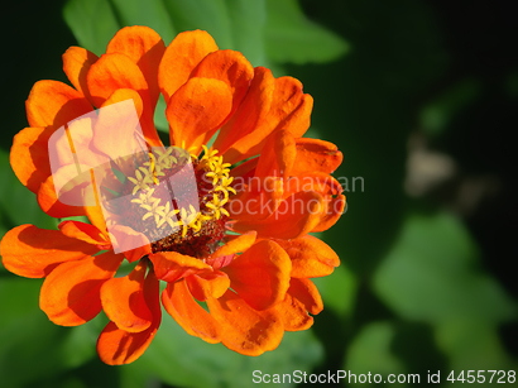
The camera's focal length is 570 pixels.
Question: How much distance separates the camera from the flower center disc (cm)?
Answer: Approx. 11.0 cm

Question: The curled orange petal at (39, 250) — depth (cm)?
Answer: Approx. 9.6 cm

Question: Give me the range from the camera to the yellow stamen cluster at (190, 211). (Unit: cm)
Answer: Approx. 11.1 cm

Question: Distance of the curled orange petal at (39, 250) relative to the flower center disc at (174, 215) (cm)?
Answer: Approx. 2.7 cm

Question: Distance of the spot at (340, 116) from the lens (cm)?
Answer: Approx. 14.7 cm

